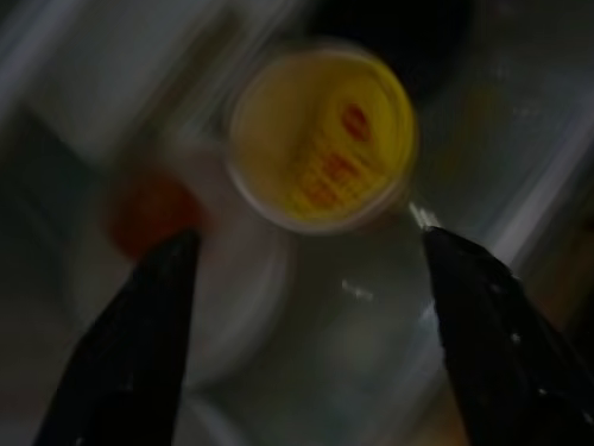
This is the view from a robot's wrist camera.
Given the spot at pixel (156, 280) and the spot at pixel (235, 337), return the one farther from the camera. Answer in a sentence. As for the spot at pixel (156, 280) and the spot at pixel (235, 337), the farther away is the spot at pixel (235, 337).
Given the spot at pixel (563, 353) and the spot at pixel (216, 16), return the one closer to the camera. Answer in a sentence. From the camera's viewpoint, the closer of the spot at pixel (563, 353) and the spot at pixel (216, 16) is the spot at pixel (563, 353).
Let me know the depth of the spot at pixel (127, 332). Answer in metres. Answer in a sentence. In camera coordinates, the spot at pixel (127, 332) has a depth of 0.076 metres.
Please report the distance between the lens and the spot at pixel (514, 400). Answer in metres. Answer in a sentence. The camera depth at the spot at pixel (514, 400) is 0.070 metres.
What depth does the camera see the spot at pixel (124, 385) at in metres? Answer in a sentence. The camera sees the spot at pixel (124, 385) at a depth of 0.067 metres.
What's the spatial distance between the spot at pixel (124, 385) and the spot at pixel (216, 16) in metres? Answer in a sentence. The straight-line distance between the spot at pixel (124, 385) and the spot at pixel (216, 16) is 0.262 metres.
